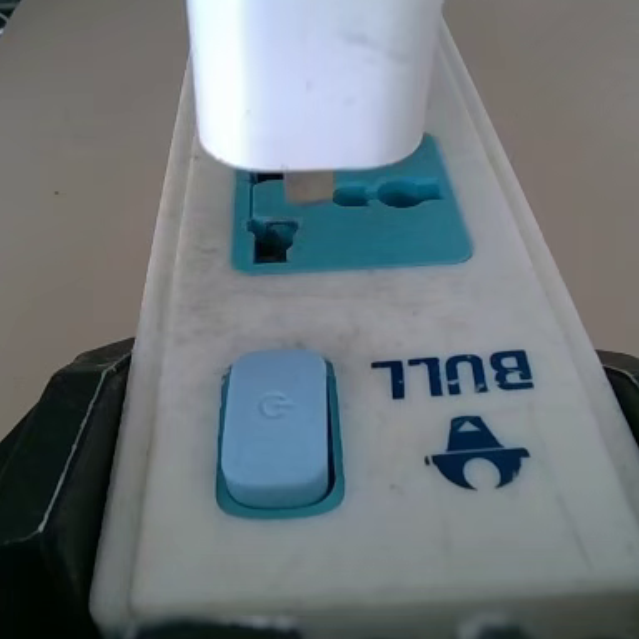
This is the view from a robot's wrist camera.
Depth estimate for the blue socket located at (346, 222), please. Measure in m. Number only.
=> 0.093
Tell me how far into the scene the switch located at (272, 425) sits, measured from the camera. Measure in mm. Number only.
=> 69
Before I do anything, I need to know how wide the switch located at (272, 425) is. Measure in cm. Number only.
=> 1.1
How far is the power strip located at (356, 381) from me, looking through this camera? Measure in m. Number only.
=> 0.076
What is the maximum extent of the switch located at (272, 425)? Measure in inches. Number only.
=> 0.7
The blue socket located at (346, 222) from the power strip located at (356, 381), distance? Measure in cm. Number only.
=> 2.7
